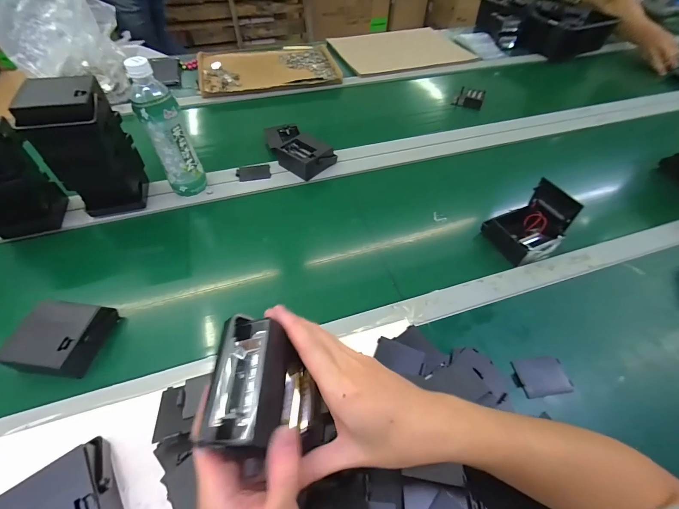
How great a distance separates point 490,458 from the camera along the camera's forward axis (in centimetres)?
22.8

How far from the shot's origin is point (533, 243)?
0.54m

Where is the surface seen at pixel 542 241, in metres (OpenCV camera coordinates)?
(0.341, -0.022, 0.526)

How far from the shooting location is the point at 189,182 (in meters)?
0.57

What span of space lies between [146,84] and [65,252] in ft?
1.16

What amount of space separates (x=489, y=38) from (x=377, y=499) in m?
1.36

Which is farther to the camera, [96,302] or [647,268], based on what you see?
[96,302]

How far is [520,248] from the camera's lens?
49.1 centimetres

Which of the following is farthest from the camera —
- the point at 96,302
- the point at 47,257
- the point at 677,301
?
the point at 96,302

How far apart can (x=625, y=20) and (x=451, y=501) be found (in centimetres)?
171.4

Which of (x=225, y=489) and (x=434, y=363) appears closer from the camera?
(x=225, y=489)

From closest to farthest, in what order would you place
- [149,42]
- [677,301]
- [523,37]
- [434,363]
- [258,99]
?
[434,363] → [677,301] → [258,99] → [523,37] → [149,42]

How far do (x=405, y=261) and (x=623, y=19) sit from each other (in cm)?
146.6

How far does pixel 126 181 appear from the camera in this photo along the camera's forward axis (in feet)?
1.69

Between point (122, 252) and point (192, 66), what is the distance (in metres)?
0.66

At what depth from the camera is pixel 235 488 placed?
205 mm

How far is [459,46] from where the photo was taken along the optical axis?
45.18 inches

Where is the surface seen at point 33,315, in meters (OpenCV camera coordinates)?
(-0.392, 0.078, 0.404)

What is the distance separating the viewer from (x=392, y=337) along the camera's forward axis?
417mm

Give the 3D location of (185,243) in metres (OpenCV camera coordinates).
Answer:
(-0.326, -0.024, 0.666)

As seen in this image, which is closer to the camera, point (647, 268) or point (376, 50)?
point (647, 268)

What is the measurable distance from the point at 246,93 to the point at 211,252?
0.45m

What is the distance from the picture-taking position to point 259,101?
2.697ft
